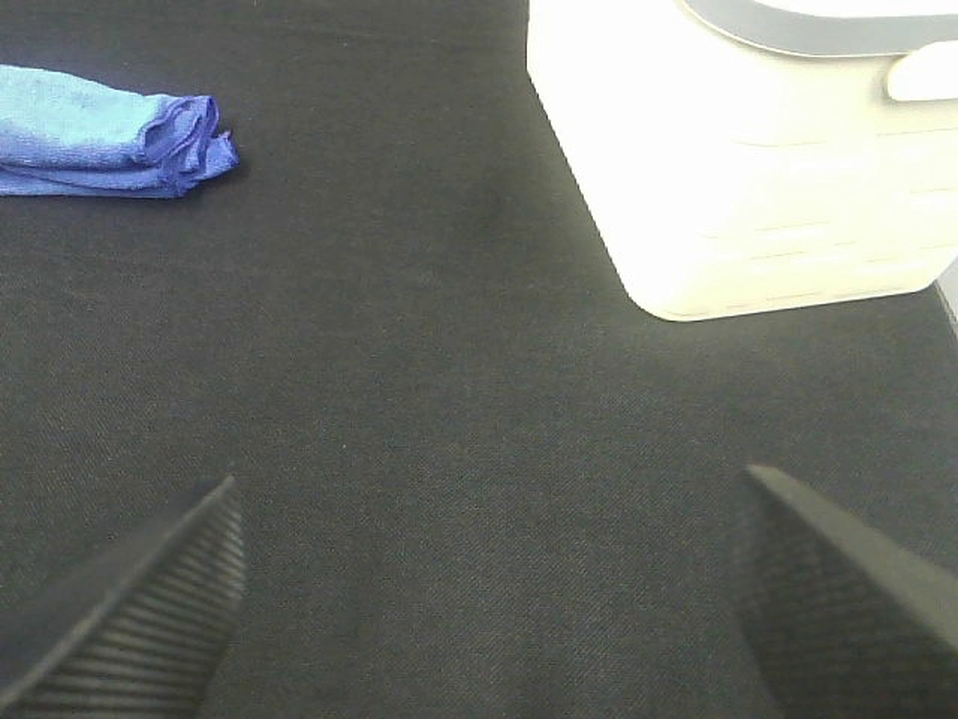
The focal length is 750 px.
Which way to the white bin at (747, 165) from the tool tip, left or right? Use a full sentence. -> Compared with the jaws, the white bin at (747, 165) is off to the right.
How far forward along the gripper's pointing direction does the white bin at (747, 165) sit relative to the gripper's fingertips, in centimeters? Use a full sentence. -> The along-axis distance from the fingertips to the white bin at (747, 165) works out to 23.6 centimeters.
